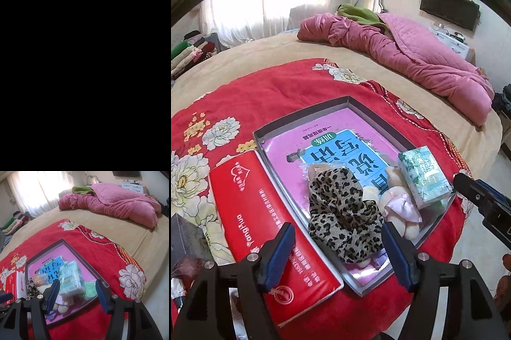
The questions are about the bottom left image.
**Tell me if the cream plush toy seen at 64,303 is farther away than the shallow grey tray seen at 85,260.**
no

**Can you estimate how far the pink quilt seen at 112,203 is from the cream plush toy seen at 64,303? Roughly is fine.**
602 mm

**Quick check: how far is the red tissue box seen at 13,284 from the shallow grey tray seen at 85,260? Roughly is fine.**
249 mm

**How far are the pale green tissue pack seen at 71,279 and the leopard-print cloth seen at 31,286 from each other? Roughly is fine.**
110 mm

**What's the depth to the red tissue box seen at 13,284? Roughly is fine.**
169 mm

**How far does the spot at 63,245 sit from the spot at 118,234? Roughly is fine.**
270 mm

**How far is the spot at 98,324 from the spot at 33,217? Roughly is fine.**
2895 mm

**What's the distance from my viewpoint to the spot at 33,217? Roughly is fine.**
2005 mm

